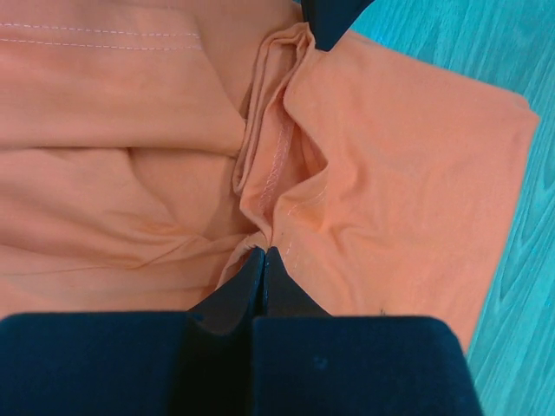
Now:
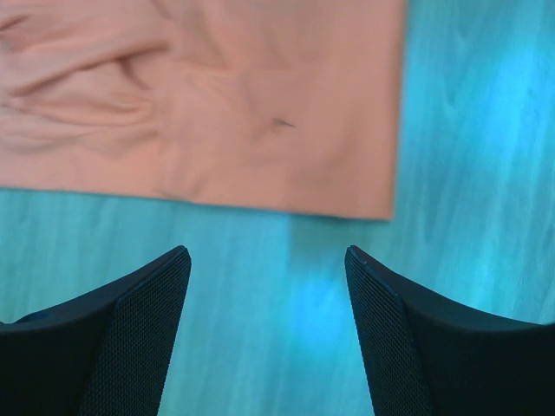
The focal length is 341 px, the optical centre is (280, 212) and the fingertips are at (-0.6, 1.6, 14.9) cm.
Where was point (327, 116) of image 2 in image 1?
[423, 311]
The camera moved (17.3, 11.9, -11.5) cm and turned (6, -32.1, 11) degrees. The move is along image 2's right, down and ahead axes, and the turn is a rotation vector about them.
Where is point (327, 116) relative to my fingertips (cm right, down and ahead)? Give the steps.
In image 1: (423, 311)
Lens distortion: small
Without the rotation = (423, 311) rotated by (-6, 32.1, -11) degrees = (825, 354)
Shift in x = 825 - 327 = 498 px
Pixels from centre = 825 - 280 = 545 px
Depth = (focal length * move right - pixels from centre * move ahead) / shift = (341 * 17.3 - 545 * (-11.5)) / 498 = (5899.3 - (-6267.5)) / 498 = 12166.8 / 498 = 24.4 cm
Right of the camera = (x - centre x) * depth / focal length = (327 - 280) * 24.4 / 341 = 3.4 cm
Down from the camera = (y - centre y) * depth / focal length = (116 - 212) * 24.4 / 341 = -6.9 cm
Offset = (right, down, depth) - fingertips = (3.4, -6.9, 24.4) - (-0.6, 1.6, 14.9) = (4.0, -8.5, 9.5) cm
Would closing now pinch that exact spot? no
